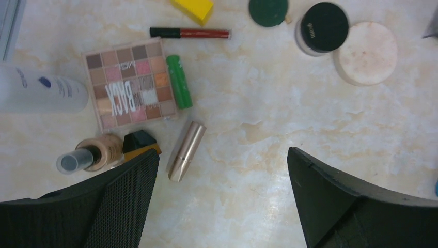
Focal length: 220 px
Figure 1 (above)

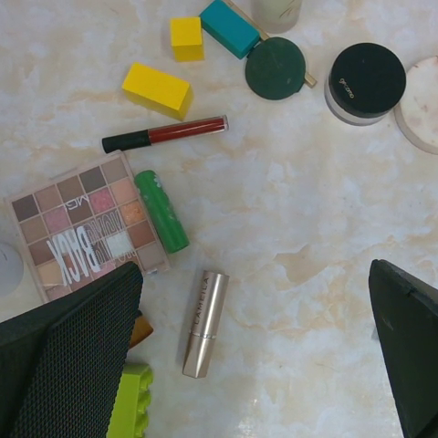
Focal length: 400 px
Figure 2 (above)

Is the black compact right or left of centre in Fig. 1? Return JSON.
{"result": "right"}
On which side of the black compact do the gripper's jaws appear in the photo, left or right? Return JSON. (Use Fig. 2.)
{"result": "left"}
